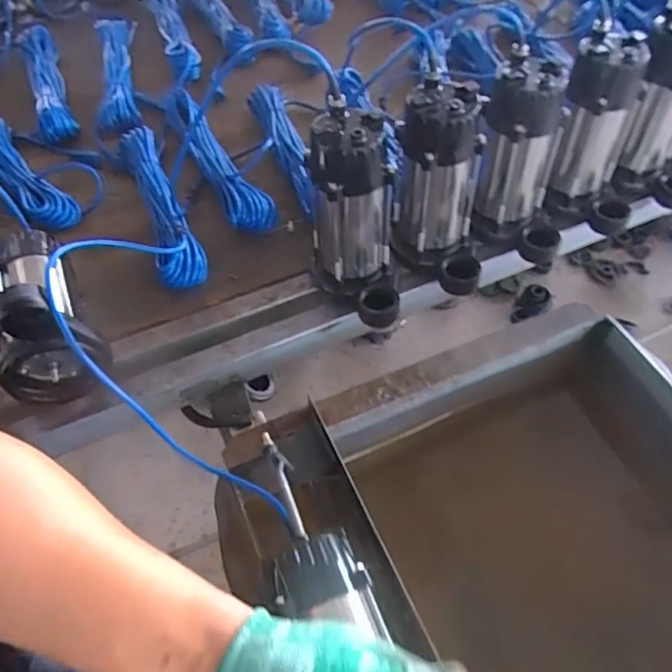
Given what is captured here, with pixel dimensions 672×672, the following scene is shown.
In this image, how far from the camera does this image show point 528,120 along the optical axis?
0.689 metres

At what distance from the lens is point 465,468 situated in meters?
0.815

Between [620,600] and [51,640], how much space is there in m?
0.689

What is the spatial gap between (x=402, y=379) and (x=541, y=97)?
1.235ft

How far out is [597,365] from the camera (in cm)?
76.2

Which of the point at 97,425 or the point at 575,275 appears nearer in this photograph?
the point at 97,425

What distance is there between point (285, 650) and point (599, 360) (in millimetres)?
625

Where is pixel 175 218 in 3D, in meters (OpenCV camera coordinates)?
(-0.236, -0.172, 0.830)

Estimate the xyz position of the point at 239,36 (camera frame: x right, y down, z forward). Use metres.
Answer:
(-0.198, -0.613, 1.174)

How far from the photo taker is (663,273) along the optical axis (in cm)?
174.8

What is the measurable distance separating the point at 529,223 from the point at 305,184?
343 mm

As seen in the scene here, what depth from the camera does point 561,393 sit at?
800 millimetres

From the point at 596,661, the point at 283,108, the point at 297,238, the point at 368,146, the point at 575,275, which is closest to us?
the point at 368,146

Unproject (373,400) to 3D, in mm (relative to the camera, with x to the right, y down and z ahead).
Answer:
(47, 80, 678)

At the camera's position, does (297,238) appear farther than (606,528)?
Yes

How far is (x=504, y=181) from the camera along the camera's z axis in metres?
0.772

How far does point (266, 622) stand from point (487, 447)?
57.2cm

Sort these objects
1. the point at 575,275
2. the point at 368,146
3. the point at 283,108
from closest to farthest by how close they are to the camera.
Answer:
the point at 368,146 → the point at 283,108 → the point at 575,275

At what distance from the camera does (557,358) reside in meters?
0.775

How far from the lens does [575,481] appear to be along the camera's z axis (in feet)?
2.507

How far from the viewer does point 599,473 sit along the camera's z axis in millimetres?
754

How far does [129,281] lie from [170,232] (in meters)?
0.095

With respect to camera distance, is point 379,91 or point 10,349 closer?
point 10,349
